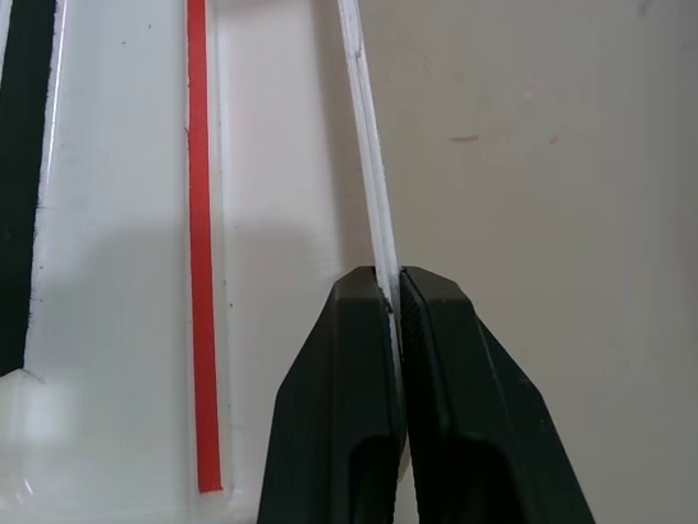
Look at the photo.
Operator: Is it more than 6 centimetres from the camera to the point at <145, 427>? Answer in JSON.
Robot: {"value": true}
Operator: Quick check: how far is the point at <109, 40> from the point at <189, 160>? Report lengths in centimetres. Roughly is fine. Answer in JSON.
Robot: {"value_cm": 5}
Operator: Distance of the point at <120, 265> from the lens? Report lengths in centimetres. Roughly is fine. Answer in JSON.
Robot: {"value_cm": 12}
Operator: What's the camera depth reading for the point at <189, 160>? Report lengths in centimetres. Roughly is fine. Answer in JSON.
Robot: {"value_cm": 13}
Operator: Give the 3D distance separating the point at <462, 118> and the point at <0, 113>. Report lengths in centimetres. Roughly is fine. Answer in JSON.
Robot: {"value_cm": 12}
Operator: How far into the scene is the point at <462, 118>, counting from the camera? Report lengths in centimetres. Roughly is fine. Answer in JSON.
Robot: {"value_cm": 14}
